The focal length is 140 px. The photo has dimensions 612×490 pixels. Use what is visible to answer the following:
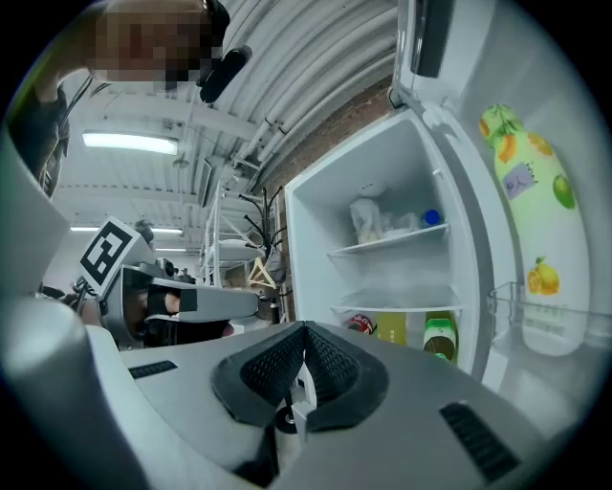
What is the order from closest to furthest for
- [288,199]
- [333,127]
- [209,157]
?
[288,199] < [333,127] < [209,157]

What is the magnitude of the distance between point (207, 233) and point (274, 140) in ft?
4.827

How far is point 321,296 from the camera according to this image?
50.0cm

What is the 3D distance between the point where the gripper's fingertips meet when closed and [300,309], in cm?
36.4

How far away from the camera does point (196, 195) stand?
261.2cm

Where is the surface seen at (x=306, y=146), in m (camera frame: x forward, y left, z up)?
(1.306, -0.009, 1.031)

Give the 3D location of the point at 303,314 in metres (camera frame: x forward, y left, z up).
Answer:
(0.438, 0.006, -0.214)

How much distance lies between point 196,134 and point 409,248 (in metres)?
2.468

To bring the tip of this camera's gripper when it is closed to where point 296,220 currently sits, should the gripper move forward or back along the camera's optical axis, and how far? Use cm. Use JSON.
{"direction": "forward", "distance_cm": 38.3}

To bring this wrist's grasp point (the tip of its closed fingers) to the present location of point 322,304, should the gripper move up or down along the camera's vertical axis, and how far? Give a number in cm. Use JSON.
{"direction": "down", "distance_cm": 15.2}

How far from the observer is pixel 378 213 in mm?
504

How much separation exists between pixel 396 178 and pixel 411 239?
0.933 feet

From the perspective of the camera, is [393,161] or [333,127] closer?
[393,161]

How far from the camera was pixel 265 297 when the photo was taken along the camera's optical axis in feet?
2.753

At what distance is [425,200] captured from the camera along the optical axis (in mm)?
467

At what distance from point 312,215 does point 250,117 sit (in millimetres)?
1716

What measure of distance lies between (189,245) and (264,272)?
460.0 centimetres

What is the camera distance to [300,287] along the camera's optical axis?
449mm

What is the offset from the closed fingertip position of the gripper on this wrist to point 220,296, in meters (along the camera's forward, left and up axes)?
(0.014, 0.073, 0.008)

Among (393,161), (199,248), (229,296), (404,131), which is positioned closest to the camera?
(229,296)

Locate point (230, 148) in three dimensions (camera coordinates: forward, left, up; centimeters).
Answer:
(169.7, 106.6, 141.2)

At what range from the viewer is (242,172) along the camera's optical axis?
182.9cm

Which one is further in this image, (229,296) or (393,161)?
(393,161)

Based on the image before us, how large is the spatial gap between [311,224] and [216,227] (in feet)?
2.908

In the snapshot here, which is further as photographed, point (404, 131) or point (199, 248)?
point (199, 248)

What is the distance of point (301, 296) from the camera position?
1.463 ft

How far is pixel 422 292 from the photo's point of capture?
50.3 centimetres
